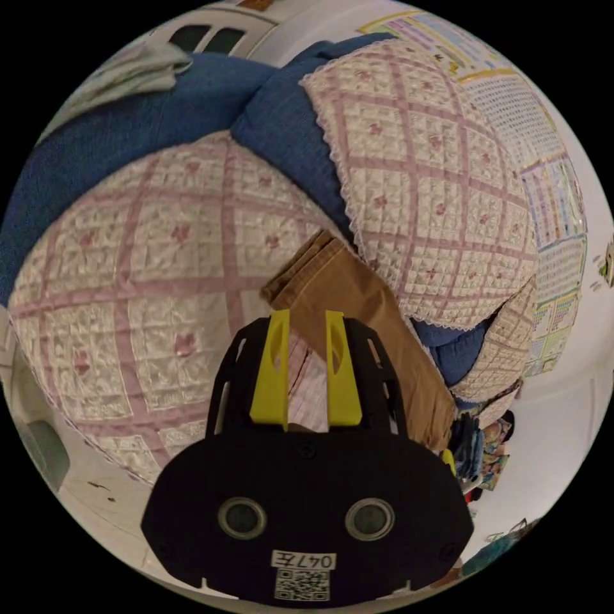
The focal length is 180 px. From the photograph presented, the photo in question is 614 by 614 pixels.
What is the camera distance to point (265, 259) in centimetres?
52.4

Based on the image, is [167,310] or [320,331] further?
[320,331]

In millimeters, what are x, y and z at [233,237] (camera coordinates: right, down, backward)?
(-227, -217, -469)

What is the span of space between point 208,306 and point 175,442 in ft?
1.09

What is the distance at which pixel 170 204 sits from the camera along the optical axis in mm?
357

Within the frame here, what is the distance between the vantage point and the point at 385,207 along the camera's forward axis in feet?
1.94

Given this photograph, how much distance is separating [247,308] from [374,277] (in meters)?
0.57

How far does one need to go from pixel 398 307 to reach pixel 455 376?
1117mm

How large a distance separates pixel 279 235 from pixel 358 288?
380 mm

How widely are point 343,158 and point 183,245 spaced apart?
0.59 m

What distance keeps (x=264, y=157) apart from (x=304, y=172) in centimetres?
20.2

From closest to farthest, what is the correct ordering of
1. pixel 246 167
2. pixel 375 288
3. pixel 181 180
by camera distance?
pixel 181 180 → pixel 246 167 → pixel 375 288

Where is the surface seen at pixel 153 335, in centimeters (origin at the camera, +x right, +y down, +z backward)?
(-34.3, 5.0, -29.9)

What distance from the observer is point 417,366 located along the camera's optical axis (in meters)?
1.01

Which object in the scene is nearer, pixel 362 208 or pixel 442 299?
pixel 362 208

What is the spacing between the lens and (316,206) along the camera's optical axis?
2.392 ft

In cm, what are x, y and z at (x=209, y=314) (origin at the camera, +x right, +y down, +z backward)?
(-24.4, 0.5, -39.2)

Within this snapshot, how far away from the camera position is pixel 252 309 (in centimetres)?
46.6

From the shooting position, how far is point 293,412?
0.45 meters

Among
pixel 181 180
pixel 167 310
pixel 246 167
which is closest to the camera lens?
pixel 167 310

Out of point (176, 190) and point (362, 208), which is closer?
point (176, 190)

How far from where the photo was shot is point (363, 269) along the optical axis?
2.499 ft

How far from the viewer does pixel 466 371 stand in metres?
1.17
